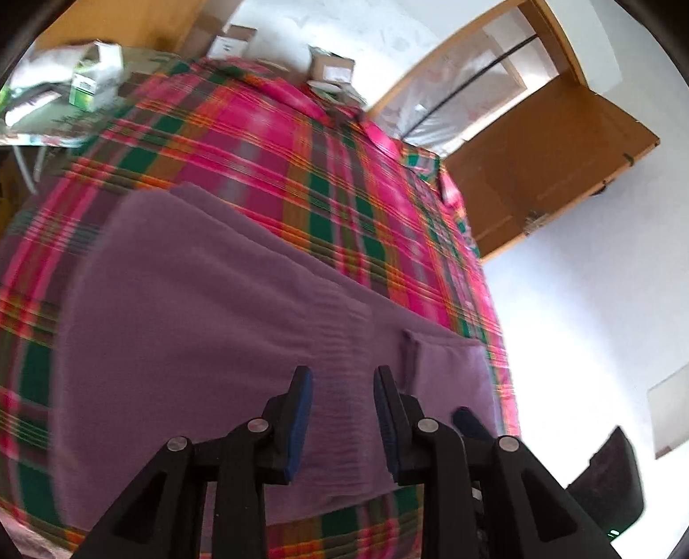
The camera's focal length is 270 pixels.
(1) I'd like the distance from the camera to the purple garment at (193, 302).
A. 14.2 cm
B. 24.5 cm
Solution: A.
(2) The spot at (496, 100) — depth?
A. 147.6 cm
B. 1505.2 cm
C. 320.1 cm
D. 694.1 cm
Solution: A.
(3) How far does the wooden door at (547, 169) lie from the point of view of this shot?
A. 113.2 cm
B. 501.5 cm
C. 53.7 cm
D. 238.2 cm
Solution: A.
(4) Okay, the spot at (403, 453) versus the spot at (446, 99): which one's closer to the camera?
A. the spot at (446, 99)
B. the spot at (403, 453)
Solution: B.
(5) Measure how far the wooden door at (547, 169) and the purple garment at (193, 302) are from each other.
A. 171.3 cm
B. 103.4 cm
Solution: A.
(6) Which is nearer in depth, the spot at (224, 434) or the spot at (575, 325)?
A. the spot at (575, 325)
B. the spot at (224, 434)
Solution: B.
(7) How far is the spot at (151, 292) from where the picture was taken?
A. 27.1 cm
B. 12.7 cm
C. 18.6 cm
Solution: B.
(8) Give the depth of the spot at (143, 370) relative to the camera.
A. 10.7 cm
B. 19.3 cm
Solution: A.
